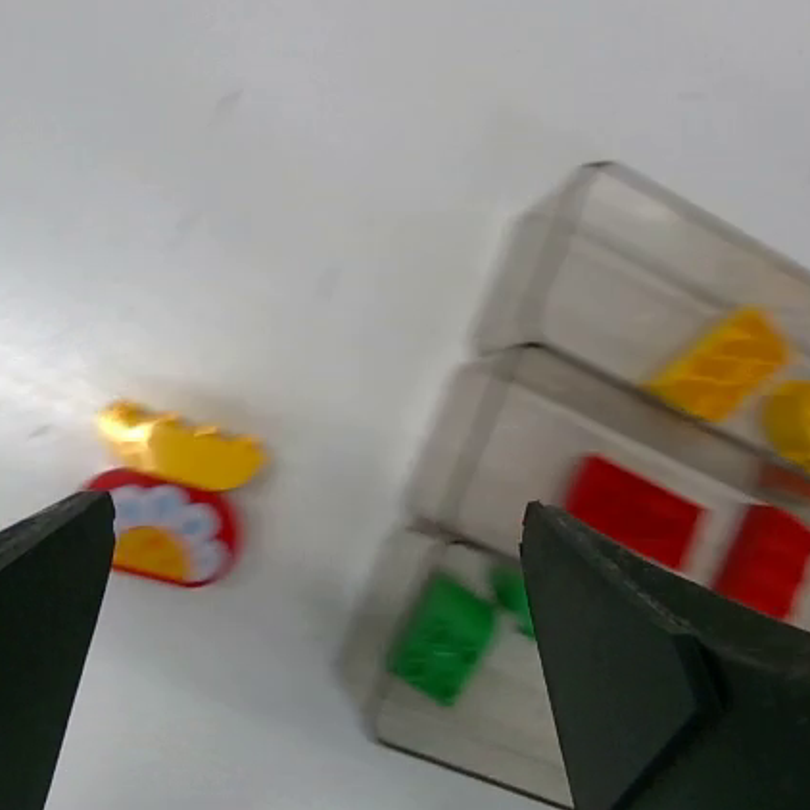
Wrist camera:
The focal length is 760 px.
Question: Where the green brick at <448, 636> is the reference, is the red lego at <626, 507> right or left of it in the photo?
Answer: Right.

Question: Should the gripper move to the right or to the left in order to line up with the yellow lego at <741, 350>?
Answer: Right.

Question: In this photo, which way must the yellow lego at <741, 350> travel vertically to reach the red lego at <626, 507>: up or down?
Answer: Down.

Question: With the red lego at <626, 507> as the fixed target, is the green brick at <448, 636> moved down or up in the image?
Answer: Up.

